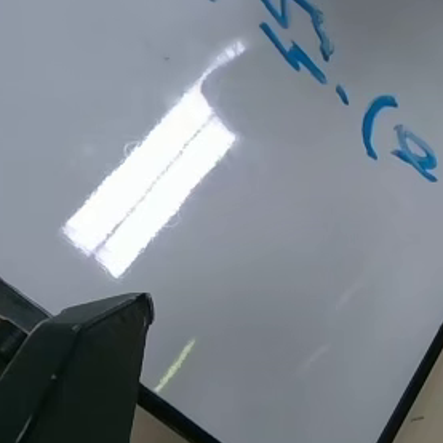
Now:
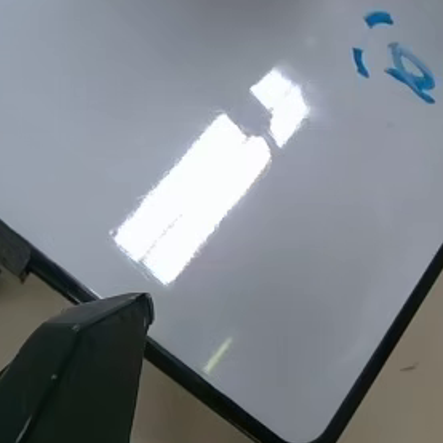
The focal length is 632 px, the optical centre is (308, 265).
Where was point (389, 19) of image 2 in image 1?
[394, 103]
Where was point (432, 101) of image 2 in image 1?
[434, 180]
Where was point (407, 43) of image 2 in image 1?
[410, 125]
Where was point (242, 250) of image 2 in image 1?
[265, 328]
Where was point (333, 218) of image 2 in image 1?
[348, 293]
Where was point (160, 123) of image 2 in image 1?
[188, 213]
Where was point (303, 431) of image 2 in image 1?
out of view
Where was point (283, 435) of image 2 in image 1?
out of view
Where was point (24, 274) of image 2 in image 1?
hidden
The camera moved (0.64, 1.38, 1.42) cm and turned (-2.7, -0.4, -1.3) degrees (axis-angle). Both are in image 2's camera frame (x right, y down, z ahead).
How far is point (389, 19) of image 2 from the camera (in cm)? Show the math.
Match in image 1: (394, 103)
Lens distortion: small
With the camera's turn undone = (394, 103) rotated by (2.7, 0.4, 1.3) degrees = (404, 73)
Shift in y = 73 - 19 = 54 px
Pixels from centre = 73 - 265 = -192 px
Depth = (focal length · move down - pixels from centre · move ahead) / shift = (632 · 1.38 - (-192) · 1.42) / 54 = (872.16 - (-272.64)) / 54 = 1144.8 / 54 = 21.2 cm
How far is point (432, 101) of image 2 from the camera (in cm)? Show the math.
Match in image 1: (434, 180)
Lens distortion: small
With the camera's turn undone = (434, 180) rotated by (2.7, 0.4, 1.3) degrees = (442, 152)
Shift in y = 152 - 101 = 51 px
Pixels from centre = 152 - 265 = -113 px
Depth = (focal length · move down - pixels from centre · move ahead) / shift = (632 · 1.38 - (-113) · 1.42) / 51 = (872.16 - (-160.46)) / 51 = 1032.62 / 51 = 20.2 cm
